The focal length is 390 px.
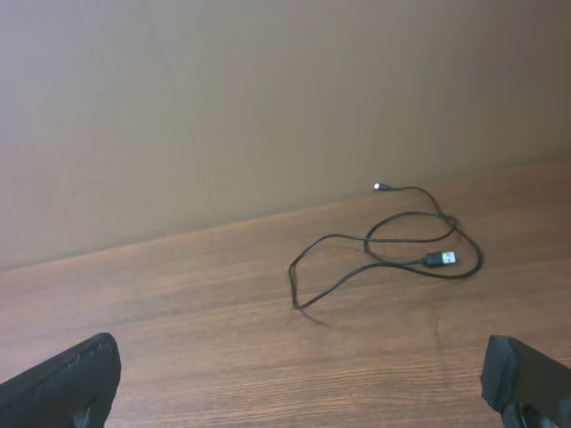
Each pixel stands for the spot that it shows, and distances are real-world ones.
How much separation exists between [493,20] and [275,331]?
0.494 metres

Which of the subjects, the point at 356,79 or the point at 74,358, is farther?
the point at 356,79

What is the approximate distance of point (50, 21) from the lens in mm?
568

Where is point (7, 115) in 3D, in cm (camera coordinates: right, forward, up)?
(-44.2, 63.7, 15.7)

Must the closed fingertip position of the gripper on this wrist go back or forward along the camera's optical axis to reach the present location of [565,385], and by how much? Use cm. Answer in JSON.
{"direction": "back", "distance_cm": 2.9}

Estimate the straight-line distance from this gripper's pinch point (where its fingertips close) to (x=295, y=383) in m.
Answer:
0.253

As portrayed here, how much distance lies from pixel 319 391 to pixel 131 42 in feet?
1.746

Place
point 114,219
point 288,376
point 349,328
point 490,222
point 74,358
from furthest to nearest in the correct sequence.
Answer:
point 114,219, point 490,222, point 349,328, point 288,376, point 74,358

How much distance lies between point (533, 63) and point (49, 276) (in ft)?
2.724

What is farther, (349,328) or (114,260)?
(114,260)

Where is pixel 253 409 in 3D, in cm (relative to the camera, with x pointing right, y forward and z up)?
(-2.5, 31.2, -15.8)

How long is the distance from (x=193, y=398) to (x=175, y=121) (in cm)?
42.1

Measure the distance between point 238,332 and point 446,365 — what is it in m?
0.206

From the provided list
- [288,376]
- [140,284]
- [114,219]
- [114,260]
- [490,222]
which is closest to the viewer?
[288,376]

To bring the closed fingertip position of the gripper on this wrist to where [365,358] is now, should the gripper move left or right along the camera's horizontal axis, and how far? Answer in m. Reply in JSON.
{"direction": "right", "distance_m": 0.063}

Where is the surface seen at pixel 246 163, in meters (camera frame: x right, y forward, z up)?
(-0.062, 0.635, 0.082)

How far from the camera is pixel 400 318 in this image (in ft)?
1.165

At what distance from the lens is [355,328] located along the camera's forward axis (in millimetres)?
361

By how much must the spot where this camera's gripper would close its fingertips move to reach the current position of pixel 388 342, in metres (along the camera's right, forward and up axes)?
(0.085, 0.238, -0.078)

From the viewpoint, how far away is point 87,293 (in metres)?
0.579

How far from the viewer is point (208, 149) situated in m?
0.629

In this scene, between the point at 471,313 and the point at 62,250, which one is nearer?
the point at 471,313

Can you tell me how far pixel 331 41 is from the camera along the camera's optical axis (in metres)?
0.538

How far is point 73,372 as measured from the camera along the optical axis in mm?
79

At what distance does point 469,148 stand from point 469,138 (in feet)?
0.051

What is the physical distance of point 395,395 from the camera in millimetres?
286

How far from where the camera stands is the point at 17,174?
0.683 meters
